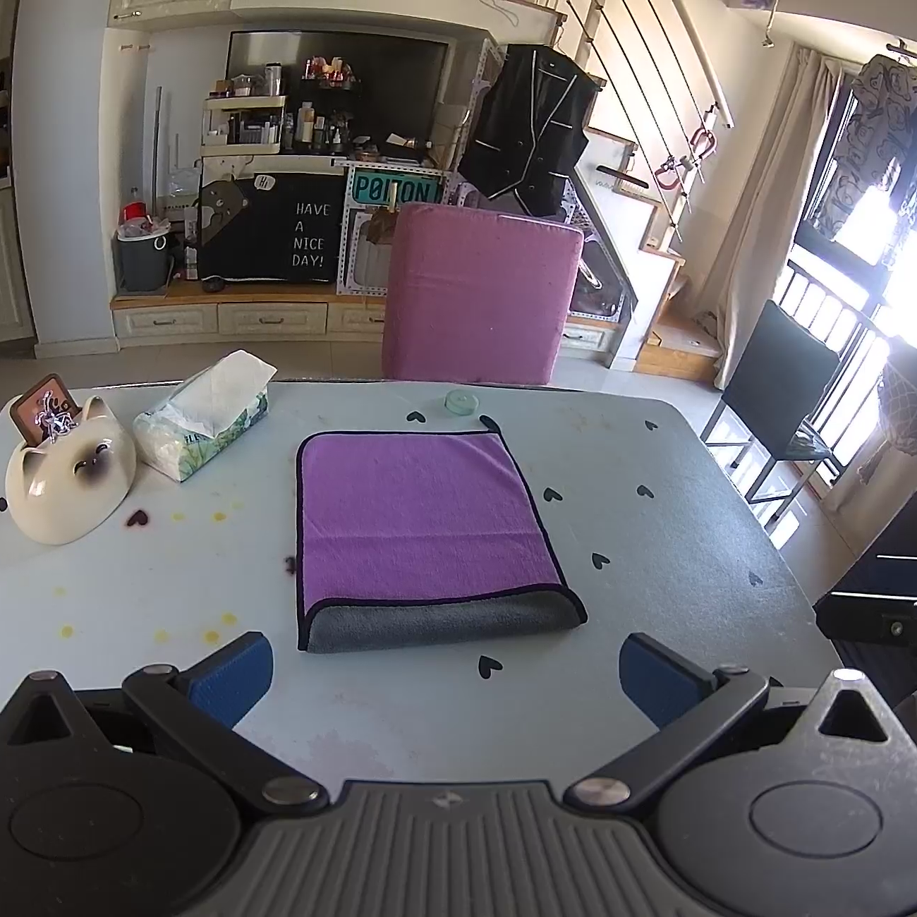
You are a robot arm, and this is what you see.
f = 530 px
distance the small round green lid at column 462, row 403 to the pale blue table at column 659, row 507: 33 centimetres
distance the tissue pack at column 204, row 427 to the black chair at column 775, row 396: 182 centimetres
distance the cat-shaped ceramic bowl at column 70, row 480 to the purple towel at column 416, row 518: 40 centimetres
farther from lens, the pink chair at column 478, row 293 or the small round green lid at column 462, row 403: the pink chair
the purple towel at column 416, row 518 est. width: 30 centimetres
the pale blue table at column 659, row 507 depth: 72 centimetres
